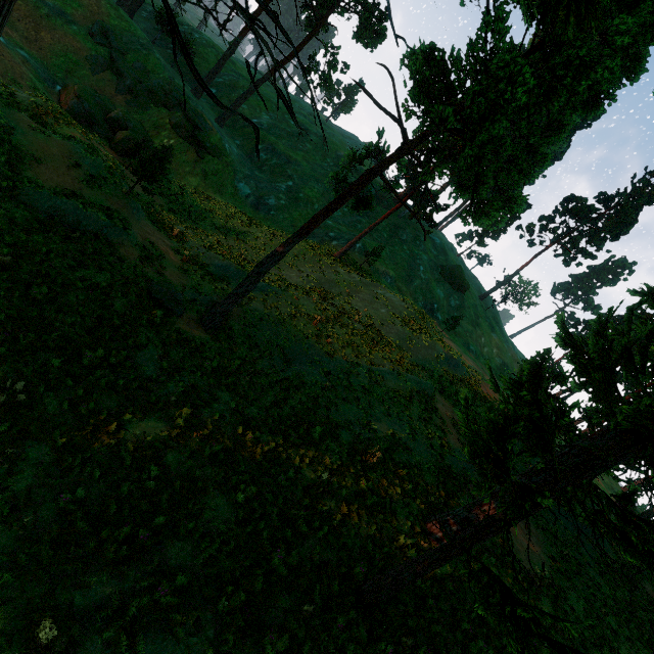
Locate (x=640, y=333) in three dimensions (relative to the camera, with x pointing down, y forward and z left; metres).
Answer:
(0.12, 6.01, -5.75)

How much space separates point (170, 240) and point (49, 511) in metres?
17.7

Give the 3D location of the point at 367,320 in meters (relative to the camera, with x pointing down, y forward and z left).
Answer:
(-0.54, 26.59, -3.28)

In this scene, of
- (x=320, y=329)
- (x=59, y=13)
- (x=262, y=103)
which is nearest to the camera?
(x=320, y=329)

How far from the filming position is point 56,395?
8.56 m

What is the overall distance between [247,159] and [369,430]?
42686 mm

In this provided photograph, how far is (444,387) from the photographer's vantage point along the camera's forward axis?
2488 centimetres

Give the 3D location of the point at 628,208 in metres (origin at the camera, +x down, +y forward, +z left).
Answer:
(-20.25, 56.09, -51.80)

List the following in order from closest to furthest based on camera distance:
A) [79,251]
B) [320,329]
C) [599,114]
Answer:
[599,114], [79,251], [320,329]

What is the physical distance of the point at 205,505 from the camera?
7844 millimetres

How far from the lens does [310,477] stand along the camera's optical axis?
33.0 feet

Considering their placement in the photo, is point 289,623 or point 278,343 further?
point 278,343

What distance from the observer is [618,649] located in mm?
13156

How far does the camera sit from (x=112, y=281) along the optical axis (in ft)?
43.3

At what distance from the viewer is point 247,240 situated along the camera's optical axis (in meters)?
31.0

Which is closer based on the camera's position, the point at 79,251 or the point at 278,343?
the point at 79,251

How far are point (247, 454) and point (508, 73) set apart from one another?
1292cm

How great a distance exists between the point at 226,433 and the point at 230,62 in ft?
241

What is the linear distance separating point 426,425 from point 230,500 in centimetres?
1199

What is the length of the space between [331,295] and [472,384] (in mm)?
15170

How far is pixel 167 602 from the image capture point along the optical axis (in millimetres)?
5828

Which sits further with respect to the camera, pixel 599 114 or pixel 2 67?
pixel 2 67

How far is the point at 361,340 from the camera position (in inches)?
862
